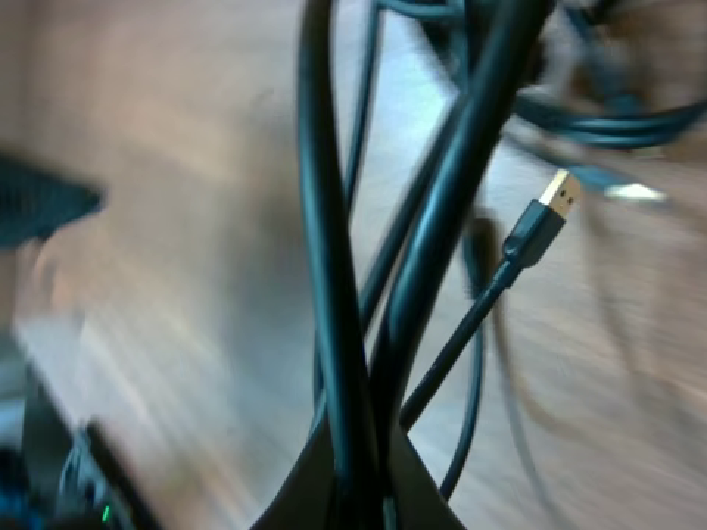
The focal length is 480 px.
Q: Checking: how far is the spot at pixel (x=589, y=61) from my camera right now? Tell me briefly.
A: The distance from the camera to the spot at pixel (x=589, y=61) is 19.3cm.
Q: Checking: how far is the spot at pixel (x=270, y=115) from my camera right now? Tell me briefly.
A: The distance from the camera to the spot at pixel (x=270, y=115) is 33.6cm.
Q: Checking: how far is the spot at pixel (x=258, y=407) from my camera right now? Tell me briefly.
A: The distance from the camera to the spot at pixel (x=258, y=407) is 35.7cm.
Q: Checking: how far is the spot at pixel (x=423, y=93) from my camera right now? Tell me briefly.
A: The distance from the camera to the spot at pixel (x=423, y=93) is 24.9cm.
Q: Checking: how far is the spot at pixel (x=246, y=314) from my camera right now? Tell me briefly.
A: The distance from the camera to the spot at pixel (x=246, y=314) is 36.3cm.
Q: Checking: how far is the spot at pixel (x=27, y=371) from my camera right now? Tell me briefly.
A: The distance from the camera to the spot at pixel (x=27, y=371) is 215.9cm.
